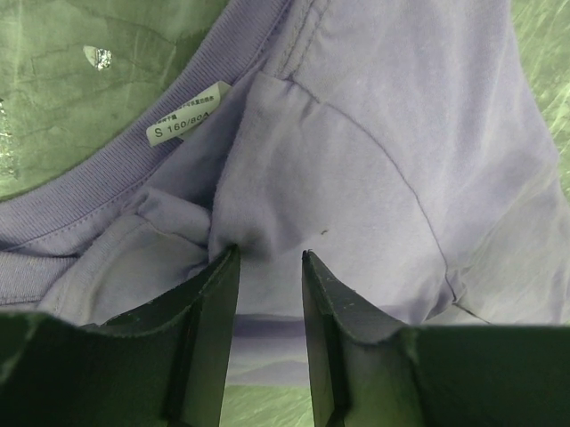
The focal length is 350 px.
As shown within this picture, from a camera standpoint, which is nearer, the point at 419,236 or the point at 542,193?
the point at 419,236

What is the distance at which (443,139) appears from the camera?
0.612ft

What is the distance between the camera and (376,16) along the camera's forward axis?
13.1 cm

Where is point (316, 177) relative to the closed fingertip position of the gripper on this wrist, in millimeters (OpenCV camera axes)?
(21, -35, 12)

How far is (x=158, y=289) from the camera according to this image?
0.495 ft

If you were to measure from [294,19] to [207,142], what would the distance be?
0.052 meters

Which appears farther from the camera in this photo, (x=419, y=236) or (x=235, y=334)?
(x=419, y=236)

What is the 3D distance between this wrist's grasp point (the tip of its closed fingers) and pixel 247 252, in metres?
0.017

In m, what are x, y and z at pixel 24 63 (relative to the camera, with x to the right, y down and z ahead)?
(-0.069, -0.041, 0.092)

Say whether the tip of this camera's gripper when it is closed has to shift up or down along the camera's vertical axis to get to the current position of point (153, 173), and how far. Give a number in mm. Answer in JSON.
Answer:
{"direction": "up", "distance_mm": 33}

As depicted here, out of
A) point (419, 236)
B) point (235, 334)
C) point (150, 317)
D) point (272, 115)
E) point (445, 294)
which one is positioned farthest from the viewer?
point (445, 294)

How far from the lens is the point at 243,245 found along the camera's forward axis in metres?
0.159

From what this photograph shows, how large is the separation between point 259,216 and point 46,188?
0.259 feet

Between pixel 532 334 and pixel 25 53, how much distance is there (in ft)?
0.400

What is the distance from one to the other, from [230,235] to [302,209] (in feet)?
0.122

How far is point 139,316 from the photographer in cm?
7.8

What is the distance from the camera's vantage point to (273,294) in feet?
0.614

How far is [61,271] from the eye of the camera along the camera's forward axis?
4.88 inches

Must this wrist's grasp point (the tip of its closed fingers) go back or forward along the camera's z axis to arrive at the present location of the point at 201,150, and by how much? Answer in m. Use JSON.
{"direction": "back", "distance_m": 0.022}

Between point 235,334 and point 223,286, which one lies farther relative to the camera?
point 235,334

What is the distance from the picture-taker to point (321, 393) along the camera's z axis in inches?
3.02

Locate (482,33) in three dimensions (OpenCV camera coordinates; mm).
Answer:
(91, -84, 158)

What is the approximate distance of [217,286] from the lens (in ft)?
0.340

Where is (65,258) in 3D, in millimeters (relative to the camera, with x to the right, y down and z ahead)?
(-78, 15, 123)

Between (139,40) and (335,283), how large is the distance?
0.302 feet

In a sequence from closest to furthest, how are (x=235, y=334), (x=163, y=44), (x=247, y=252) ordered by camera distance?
(x=163, y=44), (x=247, y=252), (x=235, y=334)

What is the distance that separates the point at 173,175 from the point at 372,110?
90mm
